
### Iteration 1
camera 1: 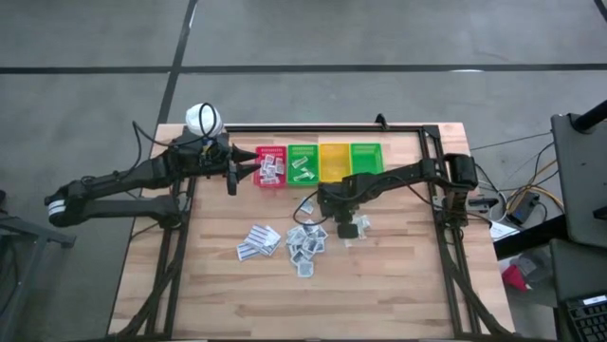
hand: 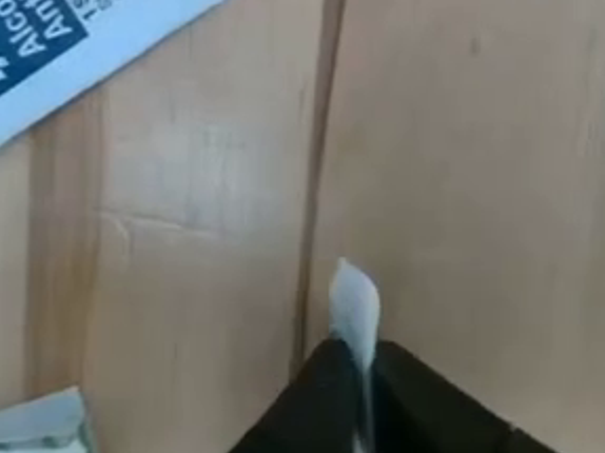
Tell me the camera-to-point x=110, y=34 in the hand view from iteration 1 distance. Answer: 10.3 cm or so.

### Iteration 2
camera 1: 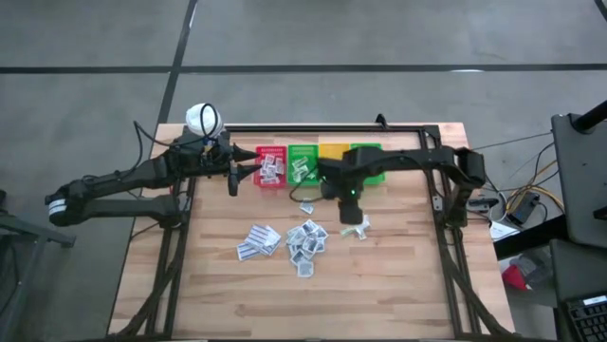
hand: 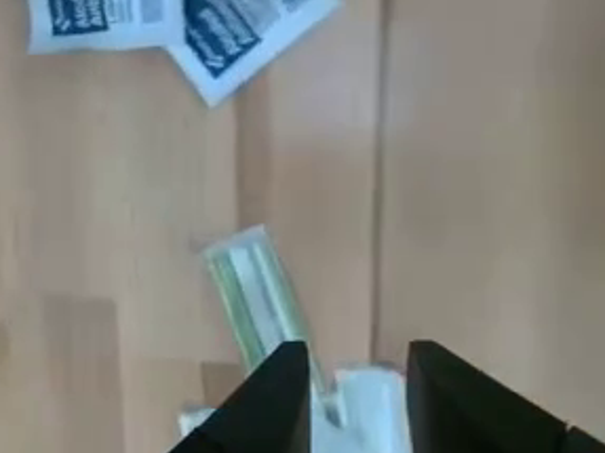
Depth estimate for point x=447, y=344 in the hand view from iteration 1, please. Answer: That's 10.8 cm.
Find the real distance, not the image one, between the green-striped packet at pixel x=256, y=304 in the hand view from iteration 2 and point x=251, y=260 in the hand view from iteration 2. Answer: I get 1.4 cm.
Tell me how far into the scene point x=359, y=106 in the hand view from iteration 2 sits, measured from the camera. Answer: Maybe 20.6 cm.
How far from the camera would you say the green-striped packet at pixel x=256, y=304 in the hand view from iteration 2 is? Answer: That's 22.0 cm.
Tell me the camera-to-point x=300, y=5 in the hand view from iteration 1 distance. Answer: Its depth is about 10.3 cm.
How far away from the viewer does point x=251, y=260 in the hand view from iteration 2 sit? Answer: Approximately 21.8 cm.
